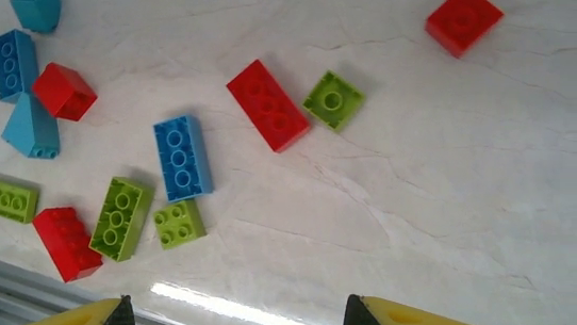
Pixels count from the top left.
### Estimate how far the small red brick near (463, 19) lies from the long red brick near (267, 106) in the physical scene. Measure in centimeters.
It comes to 13.7 centimeters.

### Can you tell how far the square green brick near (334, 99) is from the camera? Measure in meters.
0.289 meters, roughly.

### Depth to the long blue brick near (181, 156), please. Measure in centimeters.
I'd say 33.3 centimeters.

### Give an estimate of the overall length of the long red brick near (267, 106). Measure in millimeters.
It's 66 millimeters long.

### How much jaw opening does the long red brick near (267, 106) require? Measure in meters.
0.032 meters

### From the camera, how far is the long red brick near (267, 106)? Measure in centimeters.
It's 30.5 centimeters away.

